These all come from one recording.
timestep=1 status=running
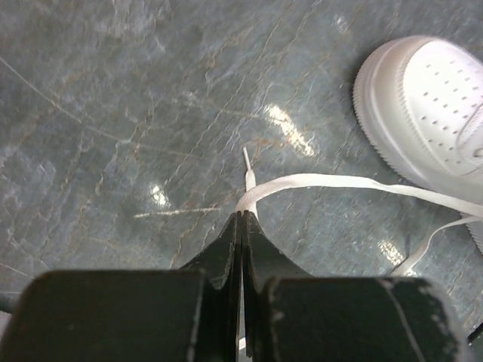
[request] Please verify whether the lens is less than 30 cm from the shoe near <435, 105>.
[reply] yes
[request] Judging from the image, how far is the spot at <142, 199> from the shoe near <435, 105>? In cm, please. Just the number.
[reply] 21.8
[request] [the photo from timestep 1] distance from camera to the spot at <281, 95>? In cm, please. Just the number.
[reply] 23.3
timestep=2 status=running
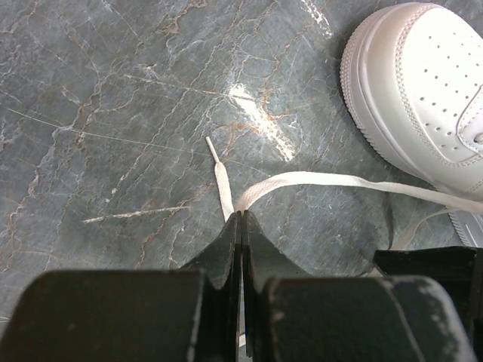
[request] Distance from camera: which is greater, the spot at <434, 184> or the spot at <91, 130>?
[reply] spot at <434, 184>
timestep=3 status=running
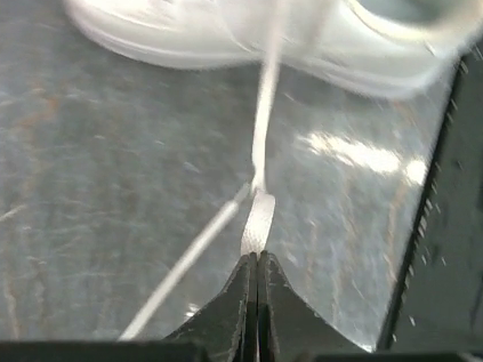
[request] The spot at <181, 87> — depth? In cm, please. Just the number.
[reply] 35.5
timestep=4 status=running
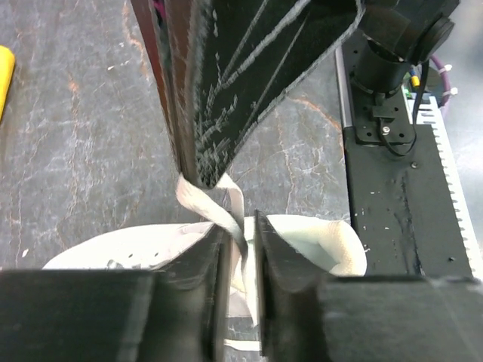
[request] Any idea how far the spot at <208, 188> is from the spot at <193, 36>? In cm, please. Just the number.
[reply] 5.6
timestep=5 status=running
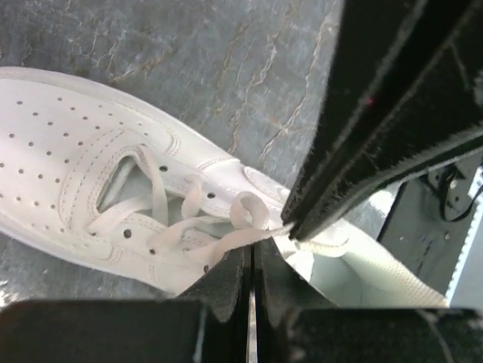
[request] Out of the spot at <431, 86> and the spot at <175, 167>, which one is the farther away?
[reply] spot at <175, 167>
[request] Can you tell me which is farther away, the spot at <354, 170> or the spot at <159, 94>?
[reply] spot at <159, 94>
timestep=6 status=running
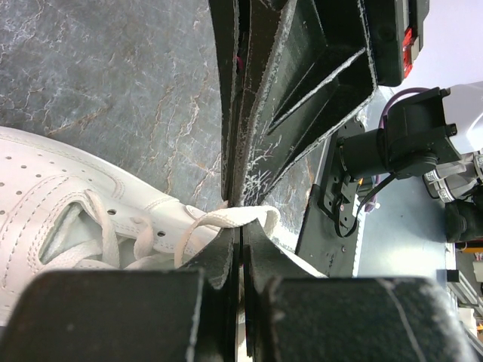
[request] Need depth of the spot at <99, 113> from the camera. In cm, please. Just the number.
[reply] 21.5
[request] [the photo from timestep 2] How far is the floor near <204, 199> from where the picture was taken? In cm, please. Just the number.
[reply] 20.4
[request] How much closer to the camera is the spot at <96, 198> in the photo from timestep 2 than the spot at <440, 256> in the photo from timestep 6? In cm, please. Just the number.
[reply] 49.4
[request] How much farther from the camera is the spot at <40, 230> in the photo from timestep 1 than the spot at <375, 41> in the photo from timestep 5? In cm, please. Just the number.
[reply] 15.1
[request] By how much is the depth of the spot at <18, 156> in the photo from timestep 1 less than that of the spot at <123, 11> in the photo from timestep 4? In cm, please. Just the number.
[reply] 26.8
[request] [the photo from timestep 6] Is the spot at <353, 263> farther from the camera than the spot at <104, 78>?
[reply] yes
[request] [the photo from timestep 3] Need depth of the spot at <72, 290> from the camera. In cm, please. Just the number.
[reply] 33.6
